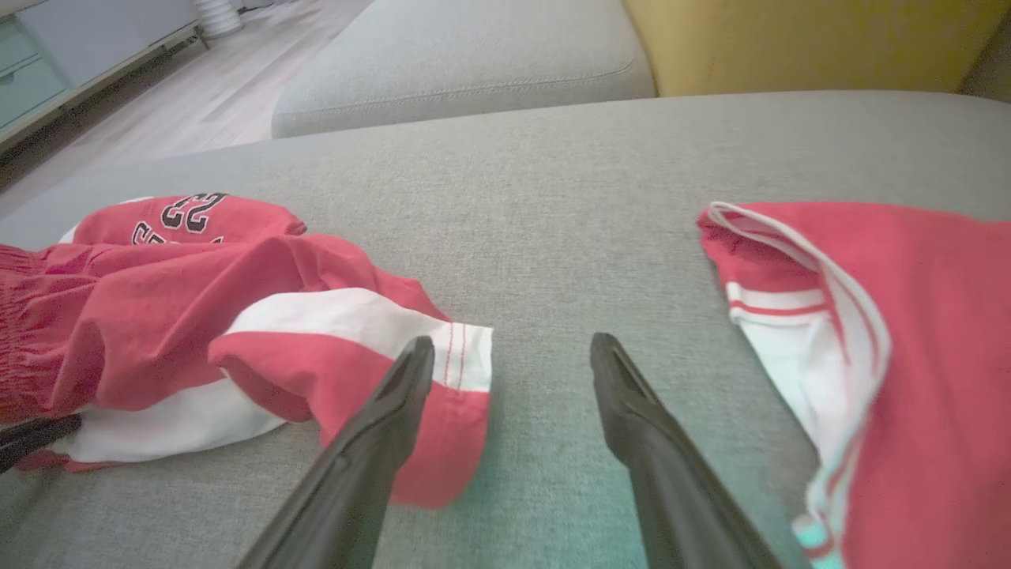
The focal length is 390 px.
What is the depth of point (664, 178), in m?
0.236
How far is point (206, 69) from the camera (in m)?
2.064
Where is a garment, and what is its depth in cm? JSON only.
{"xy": [107, 330], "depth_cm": 14.3}
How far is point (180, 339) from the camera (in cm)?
14.4
